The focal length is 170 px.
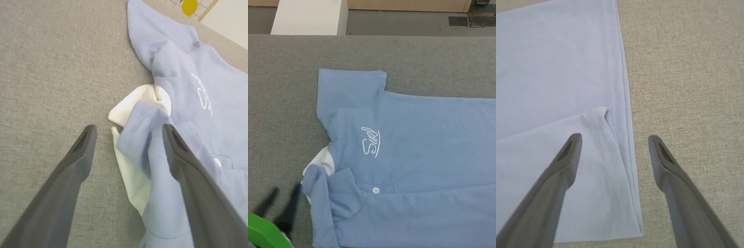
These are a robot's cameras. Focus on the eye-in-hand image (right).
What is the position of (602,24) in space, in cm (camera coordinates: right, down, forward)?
(-2.1, -12.0, 20.3)

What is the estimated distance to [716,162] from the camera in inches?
6.05

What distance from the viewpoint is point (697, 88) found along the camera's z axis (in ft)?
0.562

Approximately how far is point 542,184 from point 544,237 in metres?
0.019

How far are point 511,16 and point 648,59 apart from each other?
20.3 centimetres

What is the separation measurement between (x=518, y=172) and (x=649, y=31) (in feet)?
0.678

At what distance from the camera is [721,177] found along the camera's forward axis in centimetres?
15.1

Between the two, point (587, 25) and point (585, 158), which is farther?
point (587, 25)

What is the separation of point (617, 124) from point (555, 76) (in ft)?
0.294

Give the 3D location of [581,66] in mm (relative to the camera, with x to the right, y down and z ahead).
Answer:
(-42, -63, 186)

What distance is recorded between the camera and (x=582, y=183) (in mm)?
155

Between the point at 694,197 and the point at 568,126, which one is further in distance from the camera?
the point at 568,126

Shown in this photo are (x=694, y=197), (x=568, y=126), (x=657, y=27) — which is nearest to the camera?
(x=694, y=197)

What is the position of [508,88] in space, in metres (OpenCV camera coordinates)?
(-0.127, -0.041, 0.186)

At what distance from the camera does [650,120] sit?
165 millimetres

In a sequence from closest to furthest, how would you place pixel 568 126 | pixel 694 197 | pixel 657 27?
pixel 694 197 → pixel 568 126 → pixel 657 27

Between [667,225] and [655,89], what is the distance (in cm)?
12.2

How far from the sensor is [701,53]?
7.19 inches

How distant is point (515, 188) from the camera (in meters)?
0.160

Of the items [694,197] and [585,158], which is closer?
[694,197]

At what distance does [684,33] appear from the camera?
0.192 meters

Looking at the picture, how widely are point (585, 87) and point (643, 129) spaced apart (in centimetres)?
7.4

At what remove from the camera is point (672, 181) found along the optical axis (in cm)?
7.6
